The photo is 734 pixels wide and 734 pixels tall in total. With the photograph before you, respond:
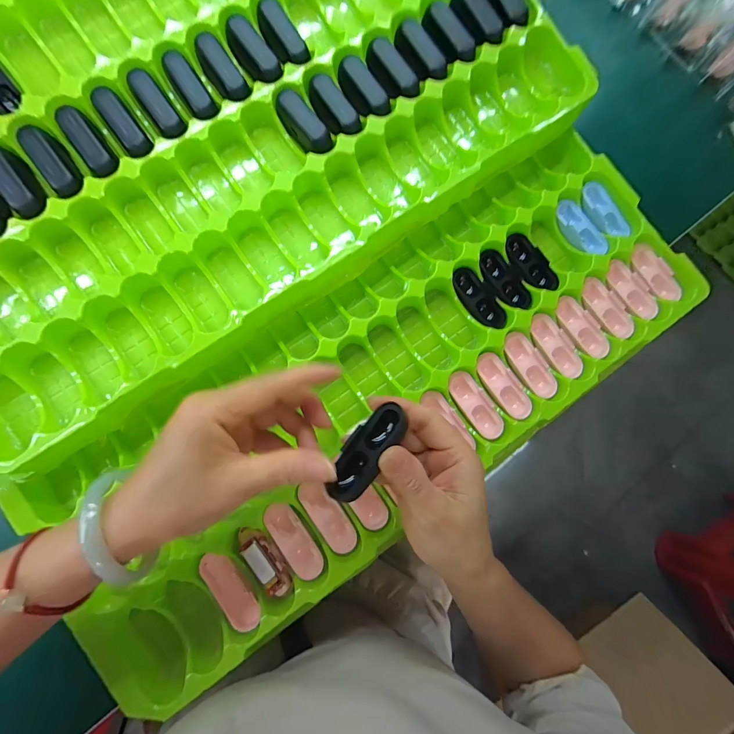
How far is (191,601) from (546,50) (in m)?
0.542

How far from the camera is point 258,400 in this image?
0.191 meters

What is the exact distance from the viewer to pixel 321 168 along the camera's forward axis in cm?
27.6

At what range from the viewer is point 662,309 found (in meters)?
0.301

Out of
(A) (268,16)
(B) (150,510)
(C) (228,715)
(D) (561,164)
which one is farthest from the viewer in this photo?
(D) (561,164)

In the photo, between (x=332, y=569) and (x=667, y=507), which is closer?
(x=332, y=569)

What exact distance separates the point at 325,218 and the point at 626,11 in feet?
1.413

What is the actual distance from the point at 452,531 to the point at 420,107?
1.108 feet

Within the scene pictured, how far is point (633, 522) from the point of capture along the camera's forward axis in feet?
3.050

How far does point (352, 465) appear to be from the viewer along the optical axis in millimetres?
201

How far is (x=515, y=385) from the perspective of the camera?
0.967ft

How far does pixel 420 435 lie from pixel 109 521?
0.173 m

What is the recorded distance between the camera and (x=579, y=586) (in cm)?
87.5

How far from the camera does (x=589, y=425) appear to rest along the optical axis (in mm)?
998

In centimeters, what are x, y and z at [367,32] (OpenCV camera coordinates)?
(0.0, -28.7, 29.3)

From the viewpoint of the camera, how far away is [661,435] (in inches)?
36.80

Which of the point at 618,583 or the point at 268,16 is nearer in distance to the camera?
the point at 268,16

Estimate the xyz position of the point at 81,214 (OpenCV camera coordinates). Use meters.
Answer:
(-0.217, -0.116, 0.259)

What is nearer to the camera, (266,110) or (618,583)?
(266,110)

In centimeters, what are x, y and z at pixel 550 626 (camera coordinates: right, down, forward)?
(15.3, 21.8, 28.6)

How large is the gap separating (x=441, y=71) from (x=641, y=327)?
28.1 cm

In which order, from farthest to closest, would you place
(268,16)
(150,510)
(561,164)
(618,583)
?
(618,583) → (561,164) → (268,16) → (150,510)

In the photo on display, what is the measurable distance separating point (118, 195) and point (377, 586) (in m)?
0.452
